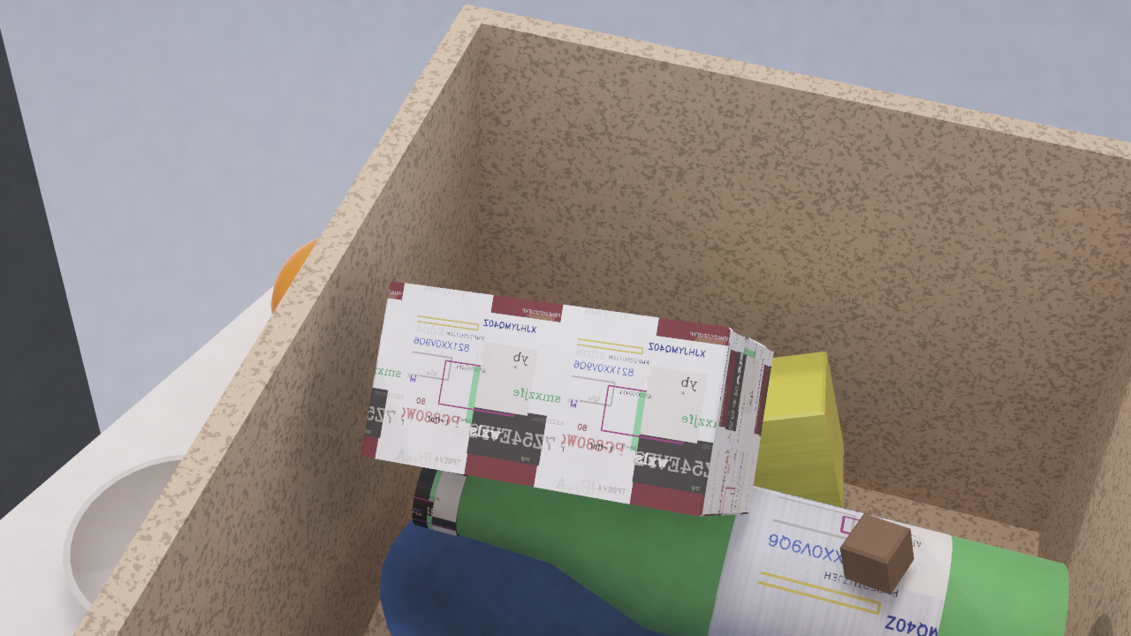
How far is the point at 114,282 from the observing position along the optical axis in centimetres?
179.2

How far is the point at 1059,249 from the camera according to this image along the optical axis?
0.603 m

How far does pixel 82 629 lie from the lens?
400 millimetres

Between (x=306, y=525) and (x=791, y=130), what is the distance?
24.1 cm

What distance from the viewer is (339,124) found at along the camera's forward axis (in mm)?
2026

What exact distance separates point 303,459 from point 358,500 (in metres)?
0.083

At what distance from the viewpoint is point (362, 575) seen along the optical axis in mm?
630

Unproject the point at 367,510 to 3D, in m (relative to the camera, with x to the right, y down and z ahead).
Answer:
(-0.080, 0.077, 0.613)

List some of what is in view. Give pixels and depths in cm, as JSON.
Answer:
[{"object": "bottle", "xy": [750, 564], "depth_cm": 52.5}, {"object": "box", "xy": [569, 399], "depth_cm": 47.6}]

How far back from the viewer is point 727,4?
7.481 ft

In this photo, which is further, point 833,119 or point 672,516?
point 833,119

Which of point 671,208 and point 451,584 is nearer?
point 451,584

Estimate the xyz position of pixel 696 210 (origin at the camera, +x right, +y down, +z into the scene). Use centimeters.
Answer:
(5.5, -4.5, 64.2)

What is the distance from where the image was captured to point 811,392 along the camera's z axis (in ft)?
2.008

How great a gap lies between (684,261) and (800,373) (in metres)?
0.074

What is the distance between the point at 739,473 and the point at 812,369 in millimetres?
136

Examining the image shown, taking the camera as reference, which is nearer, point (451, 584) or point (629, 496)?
point (629, 496)

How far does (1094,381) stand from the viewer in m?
0.644
